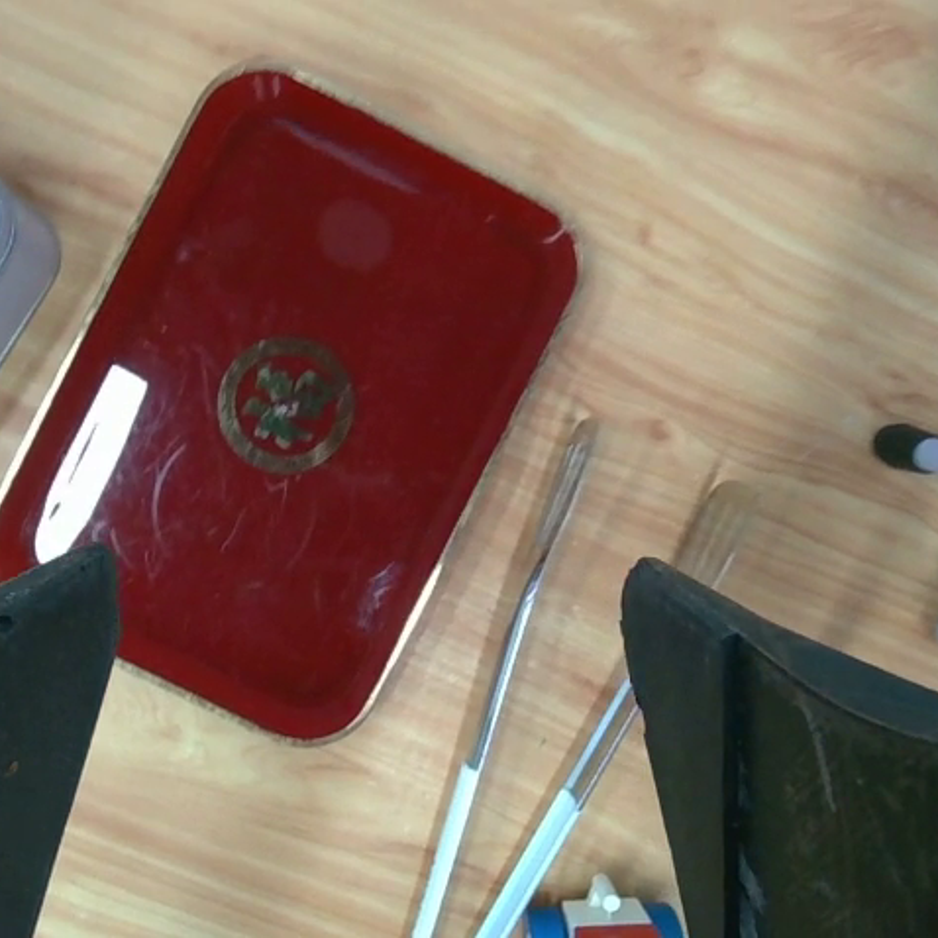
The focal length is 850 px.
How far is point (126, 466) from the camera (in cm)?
34.5
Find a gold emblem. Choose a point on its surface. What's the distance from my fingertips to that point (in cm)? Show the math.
Where the fingertips would meet: at (368, 564), depth ≈ 14.9 cm
Gold emblem: at (285, 387), depth ≈ 34.7 cm
Ahead = object depth - fingertip depth = 34.7 - 14.9 = 19.8 cm
Right of the fingertips ≈ -4.2 cm
Down from the fingertips ≈ -4.9 cm
Distance = √(ahead² + right² + down²) = √(19.8² + (-4.2)² + (-4.9)²) = 20.8 cm
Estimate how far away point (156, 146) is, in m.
0.346
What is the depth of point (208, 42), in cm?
34.6
